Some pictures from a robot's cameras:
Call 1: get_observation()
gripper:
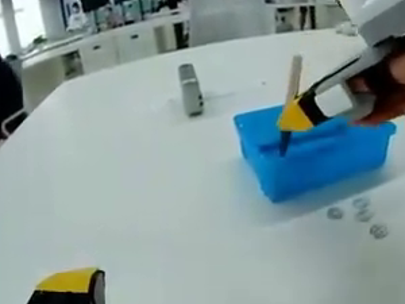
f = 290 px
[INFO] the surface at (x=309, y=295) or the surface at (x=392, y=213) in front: The surface at (x=309, y=295).
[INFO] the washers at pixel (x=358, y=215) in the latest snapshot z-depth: 24.4 centimetres.
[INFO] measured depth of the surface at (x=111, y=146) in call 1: 47.5 centimetres.
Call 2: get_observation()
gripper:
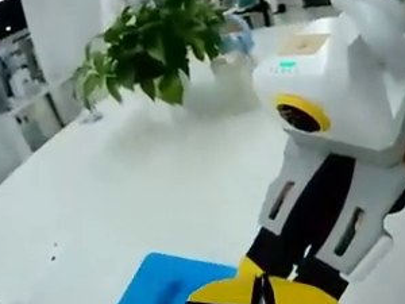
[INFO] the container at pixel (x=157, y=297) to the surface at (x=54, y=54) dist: 345.8 centimetres.
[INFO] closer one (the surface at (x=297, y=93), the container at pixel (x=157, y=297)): The surface at (x=297, y=93).
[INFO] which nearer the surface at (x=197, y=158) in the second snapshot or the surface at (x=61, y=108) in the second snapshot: The surface at (x=197, y=158) in the second snapshot.
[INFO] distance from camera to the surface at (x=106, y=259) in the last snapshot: 39.1 centimetres.
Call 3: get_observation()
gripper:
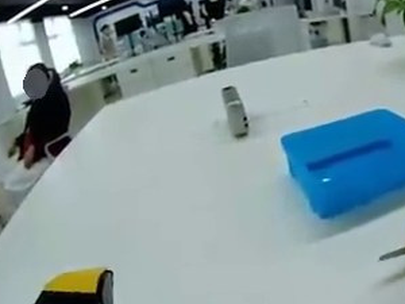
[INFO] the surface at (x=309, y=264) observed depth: 24.0 centimetres.
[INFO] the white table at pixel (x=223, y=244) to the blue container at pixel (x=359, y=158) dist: 21.7 centimetres.
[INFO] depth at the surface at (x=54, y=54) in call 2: 297.3 centimetres.
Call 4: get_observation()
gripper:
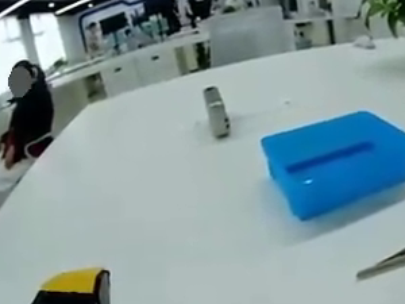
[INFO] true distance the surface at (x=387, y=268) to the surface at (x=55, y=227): 44.9 centimetres.
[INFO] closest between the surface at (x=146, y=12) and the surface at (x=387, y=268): The surface at (x=387, y=268).
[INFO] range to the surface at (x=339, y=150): 37.3 centimetres.
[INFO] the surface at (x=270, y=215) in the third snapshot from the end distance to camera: 16.9 centimetres.
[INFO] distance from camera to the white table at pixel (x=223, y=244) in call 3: 30.0 centimetres.
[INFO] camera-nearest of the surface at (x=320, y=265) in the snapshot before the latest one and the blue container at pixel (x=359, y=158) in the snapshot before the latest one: The surface at (x=320, y=265) in the snapshot before the latest one.
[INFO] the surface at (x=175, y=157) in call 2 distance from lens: 57.6 centimetres.
